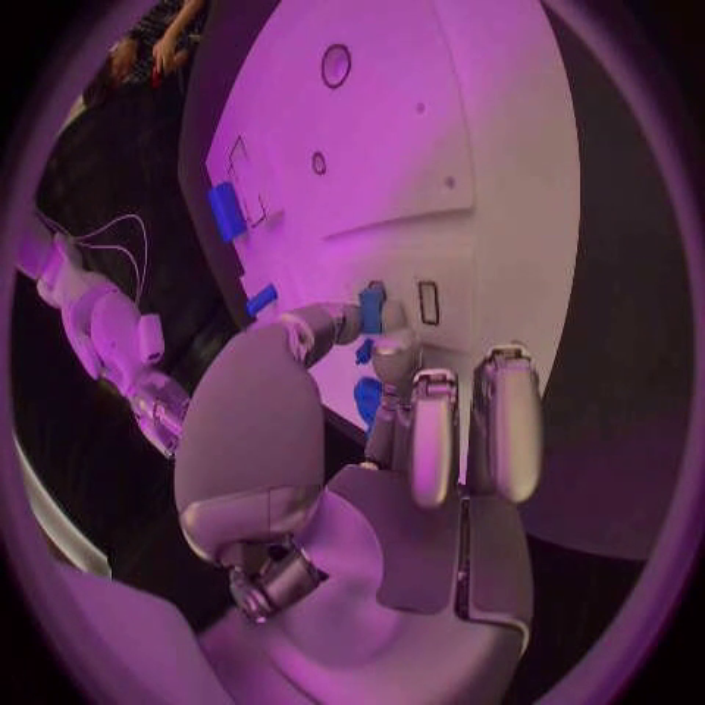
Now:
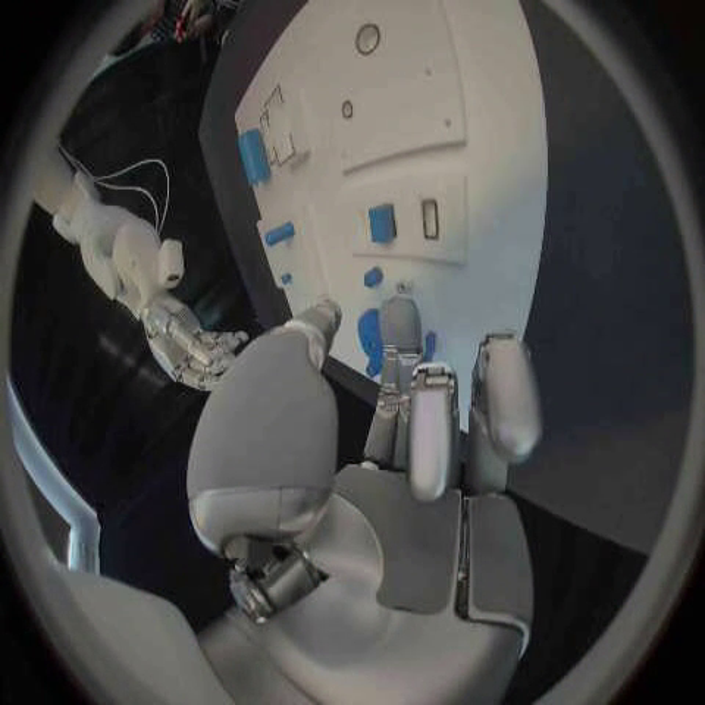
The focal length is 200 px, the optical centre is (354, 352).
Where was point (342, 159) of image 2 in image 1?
[320, 224]
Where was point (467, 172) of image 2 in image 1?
[476, 246]
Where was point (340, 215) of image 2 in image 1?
[323, 285]
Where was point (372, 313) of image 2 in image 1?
[368, 382]
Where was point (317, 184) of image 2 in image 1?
[296, 248]
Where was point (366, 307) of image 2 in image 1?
[361, 376]
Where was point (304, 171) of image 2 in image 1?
[281, 232]
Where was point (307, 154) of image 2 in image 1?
[281, 214]
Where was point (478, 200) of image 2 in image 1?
[488, 281]
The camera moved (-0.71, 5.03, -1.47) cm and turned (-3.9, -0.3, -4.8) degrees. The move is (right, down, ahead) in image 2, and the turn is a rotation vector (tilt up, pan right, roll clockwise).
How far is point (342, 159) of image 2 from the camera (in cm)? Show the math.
In image 1: (320, 224)
Lens distortion: too large to triangulate
Depth by eye ≈ 14.7 cm
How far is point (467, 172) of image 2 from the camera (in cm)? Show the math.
In image 1: (476, 246)
Lens distortion: too large to triangulate
Depth by eye ≈ 9.8 cm
